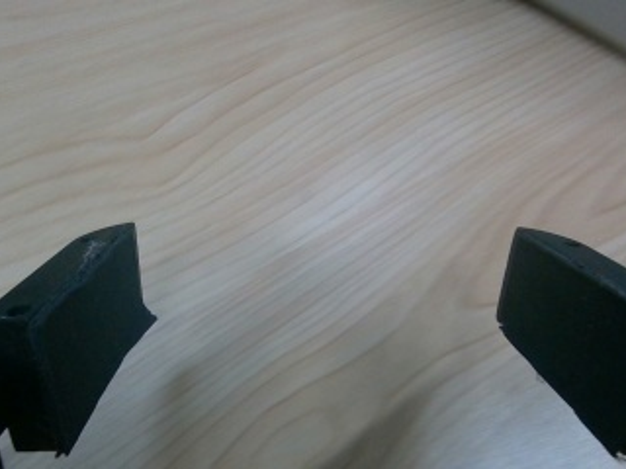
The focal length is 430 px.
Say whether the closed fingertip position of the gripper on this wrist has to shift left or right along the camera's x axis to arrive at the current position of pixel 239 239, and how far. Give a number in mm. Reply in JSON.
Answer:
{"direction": "left", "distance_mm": 25}

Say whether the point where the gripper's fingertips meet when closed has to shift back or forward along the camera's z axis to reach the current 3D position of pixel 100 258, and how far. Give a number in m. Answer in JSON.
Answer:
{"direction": "back", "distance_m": 0.039}

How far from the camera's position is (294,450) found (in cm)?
10.4

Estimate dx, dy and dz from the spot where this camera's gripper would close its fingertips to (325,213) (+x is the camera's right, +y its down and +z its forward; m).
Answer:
(0.003, -0.015, 0.032)

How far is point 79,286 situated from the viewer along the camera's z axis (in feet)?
0.22

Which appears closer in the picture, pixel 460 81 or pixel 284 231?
pixel 284 231

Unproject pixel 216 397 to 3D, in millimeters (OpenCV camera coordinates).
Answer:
(-25, 42, 109)

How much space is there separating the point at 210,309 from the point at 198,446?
1.42 inches

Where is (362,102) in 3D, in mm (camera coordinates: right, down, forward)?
(21, -56, 181)

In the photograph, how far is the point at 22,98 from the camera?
16.4cm

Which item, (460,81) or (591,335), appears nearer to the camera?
(591,335)

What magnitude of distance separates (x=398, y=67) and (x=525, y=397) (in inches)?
5.74

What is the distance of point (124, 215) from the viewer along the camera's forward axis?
137mm

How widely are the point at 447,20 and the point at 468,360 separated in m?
0.18

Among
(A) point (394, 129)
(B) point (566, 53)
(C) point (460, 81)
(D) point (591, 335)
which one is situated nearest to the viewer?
(D) point (591, 335)

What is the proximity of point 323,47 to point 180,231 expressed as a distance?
0.12 m

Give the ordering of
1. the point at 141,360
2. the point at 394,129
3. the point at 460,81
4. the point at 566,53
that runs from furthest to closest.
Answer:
the point at 566,53, the point at 460,81, the point at 394,129, the point at 141,360

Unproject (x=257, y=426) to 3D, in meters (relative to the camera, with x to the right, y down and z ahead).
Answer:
(-0.014, 0.048, 0.105)

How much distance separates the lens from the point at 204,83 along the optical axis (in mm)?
179

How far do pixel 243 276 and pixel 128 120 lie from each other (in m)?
0.08

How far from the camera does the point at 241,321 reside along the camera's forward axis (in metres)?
0.12

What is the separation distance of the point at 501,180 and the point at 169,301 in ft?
0.41

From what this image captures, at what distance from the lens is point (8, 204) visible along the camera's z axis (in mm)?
134

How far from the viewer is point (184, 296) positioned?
0.12 m

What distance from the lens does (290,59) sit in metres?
0.19

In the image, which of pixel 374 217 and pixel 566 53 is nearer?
pixel 374 217

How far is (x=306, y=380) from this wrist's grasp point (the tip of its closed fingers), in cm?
3.1
